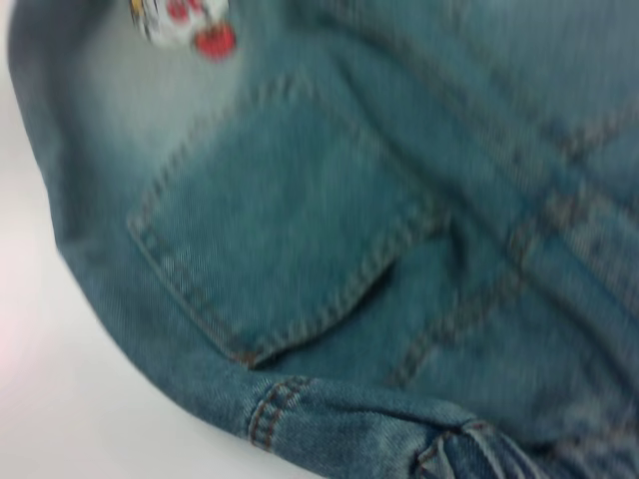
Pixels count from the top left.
range to the spot at 26,267: 317 mm
lens-to-spot at 27,272 distance: 315 mm
camera depth of the spot at 18,435: 272 mm
the spot at 6,384 depth value: 286 mm
est. distance the spot at 23,285 to the spot at 18,435: 77 mm
depth to the spot at 59,445: 266 mm
range the spot at 6,384 to the spot at 27,272: 59 mm
lens-to-spot at 23,285 distance: 312 mm
